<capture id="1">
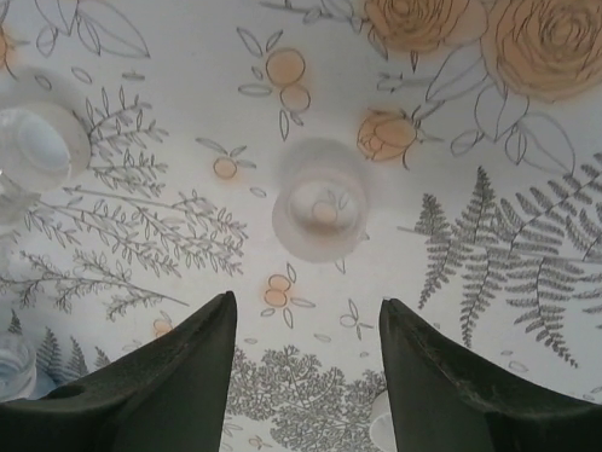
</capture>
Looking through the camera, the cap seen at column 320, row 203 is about 7 in away.
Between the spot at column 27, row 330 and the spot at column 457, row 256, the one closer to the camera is the spot at column 457, row 256.
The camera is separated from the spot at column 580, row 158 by 6 in.
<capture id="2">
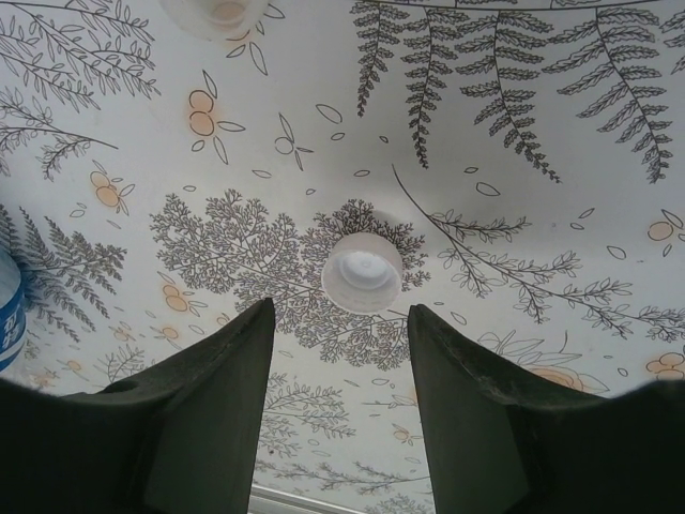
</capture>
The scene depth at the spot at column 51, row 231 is 8 in.
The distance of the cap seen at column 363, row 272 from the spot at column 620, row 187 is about 4 in.
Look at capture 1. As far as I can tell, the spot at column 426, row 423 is 3 in from the camera.
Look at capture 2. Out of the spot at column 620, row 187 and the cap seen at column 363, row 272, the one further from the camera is the cap seen at column 363, row 272.
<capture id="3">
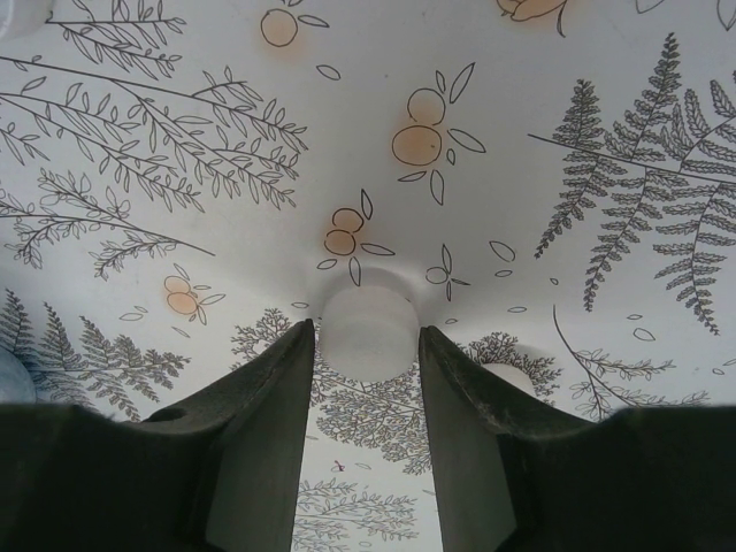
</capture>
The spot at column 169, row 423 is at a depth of 3 in.
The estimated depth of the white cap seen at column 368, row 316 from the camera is 5 in.
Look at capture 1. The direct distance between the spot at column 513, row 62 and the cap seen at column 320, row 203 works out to 3 in.
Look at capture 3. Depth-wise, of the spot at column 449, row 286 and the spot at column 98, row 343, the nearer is the spot at column 449, row 286.
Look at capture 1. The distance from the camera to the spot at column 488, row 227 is 6 in.
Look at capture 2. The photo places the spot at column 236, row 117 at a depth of 6 in.
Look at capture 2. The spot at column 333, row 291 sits 7 in from the camera.
